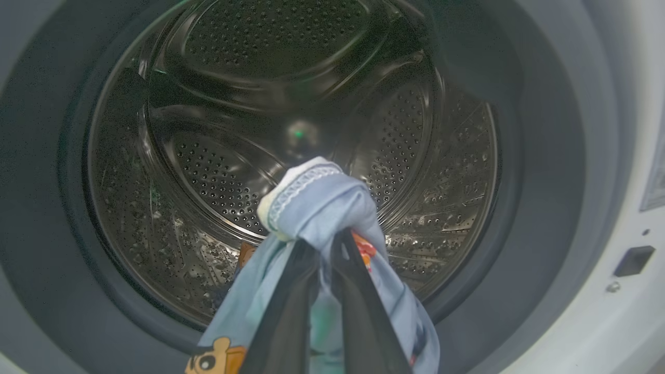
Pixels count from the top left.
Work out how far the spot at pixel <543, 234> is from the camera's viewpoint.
Roughly 13 centimeters.
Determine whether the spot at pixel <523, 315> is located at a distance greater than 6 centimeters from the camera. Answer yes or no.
Yes.
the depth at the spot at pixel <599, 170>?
Roughly 10 centimeters.
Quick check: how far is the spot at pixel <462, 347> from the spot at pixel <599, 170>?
Roughly 15 centimeters.
